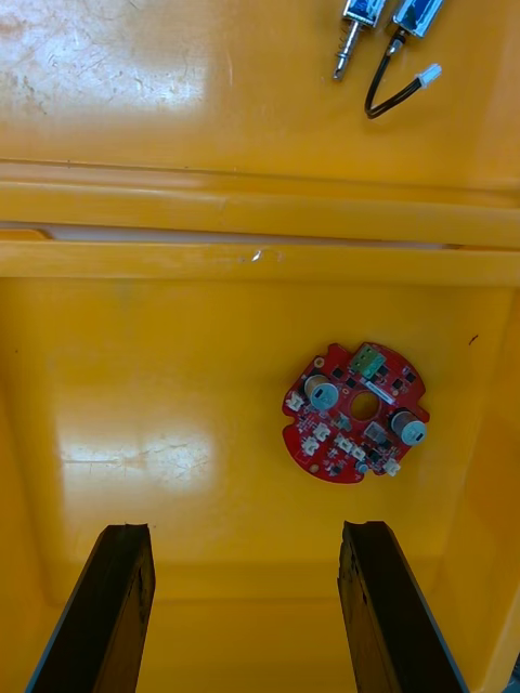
Is the point at (346, 489) nearer the camera than the point at (464, 224), or is it the reverse?
A) the point at (346, 489) B) the point at (464, 224)
Answer: B) the point at (464, 224)
Tell me the distance between the camera and the point at (93, 399).
A) 0.13m B) 0.26m
Answer: B) 0.26m
Give the 3D distance separating the point at (460, 83) and the point at (372, 461).
A) 0.10m B) 0.21m C) 0.46m D) 0.99m
Answer: B) 0.21m
